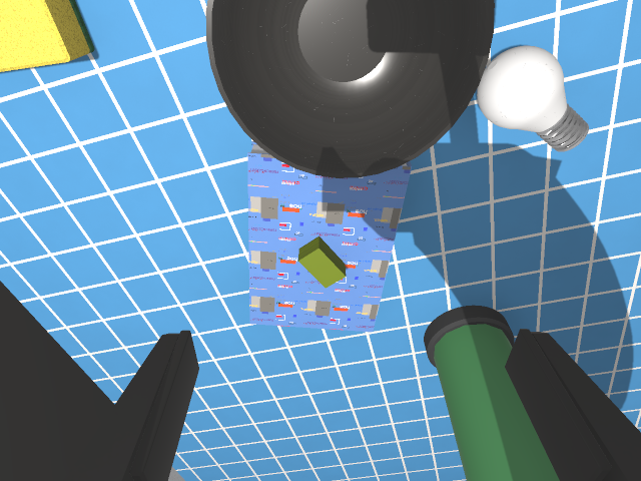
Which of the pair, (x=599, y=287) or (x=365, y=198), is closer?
(x=365, y=198)

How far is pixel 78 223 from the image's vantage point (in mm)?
362

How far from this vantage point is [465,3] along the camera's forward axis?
229mm

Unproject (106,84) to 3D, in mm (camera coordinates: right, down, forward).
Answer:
(-155, -113, 293)

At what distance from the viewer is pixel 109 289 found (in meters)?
0.406

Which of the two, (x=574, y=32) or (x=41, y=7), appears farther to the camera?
(x=574, y=32)

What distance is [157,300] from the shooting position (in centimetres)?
41.4

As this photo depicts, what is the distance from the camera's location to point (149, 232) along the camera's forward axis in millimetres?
367

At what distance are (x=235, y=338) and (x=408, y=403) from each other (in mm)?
236

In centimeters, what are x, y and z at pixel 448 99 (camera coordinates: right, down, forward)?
(8.0, -8.8, 25.3)

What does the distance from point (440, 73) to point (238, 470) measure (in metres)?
0.608

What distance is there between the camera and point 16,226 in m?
0.364

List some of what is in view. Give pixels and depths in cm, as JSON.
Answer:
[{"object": "book", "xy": [340, 223], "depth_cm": 33.3}, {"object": "bulb", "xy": [530, 97], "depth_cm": 24.7}, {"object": "block", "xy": [322, 262], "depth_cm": 33.3}, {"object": "bowl", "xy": [348, 76], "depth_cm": 28.5}]

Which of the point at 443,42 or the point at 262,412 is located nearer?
the point at 443,42

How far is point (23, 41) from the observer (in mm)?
245

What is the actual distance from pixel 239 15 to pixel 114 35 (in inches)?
3.88

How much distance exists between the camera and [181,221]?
14.17 inches

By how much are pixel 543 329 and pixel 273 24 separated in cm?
39.7
